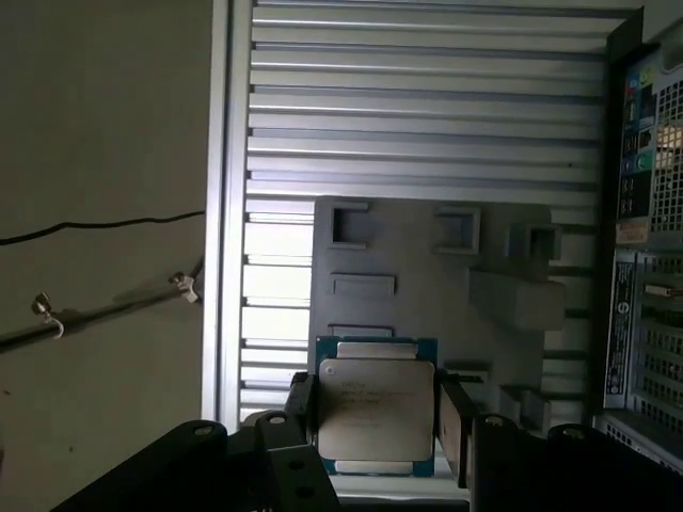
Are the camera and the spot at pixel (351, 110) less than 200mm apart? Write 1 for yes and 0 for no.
0
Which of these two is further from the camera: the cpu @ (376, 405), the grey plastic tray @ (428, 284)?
grey plastic tray
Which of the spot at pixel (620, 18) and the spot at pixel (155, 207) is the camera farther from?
spot at pixel (155, 207)
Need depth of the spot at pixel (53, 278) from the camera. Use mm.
1222
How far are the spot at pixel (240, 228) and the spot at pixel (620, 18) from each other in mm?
396
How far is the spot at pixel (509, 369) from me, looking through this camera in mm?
388
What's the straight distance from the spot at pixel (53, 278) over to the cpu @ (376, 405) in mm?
1368
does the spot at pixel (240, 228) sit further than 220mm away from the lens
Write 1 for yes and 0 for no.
1
